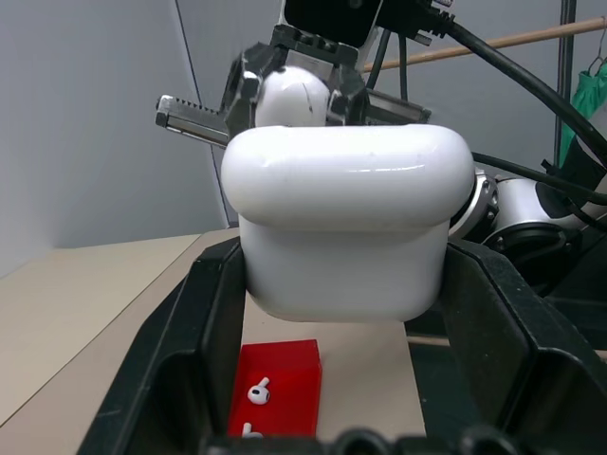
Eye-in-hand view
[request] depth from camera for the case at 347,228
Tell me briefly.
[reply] The depth is 77 mm.
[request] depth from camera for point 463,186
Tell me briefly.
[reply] The depth is 72 mm.
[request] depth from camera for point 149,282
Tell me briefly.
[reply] The depth is 596 mm.
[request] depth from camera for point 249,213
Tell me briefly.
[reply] The depth is 75 mm.
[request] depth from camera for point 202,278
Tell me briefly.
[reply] The depth is 77 mm.
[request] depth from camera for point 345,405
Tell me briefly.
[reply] The depth is 292 mm.
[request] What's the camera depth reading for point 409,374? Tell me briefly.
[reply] Roughly 312 mm from the viewpoint.
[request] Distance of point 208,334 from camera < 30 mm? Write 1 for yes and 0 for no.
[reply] 0
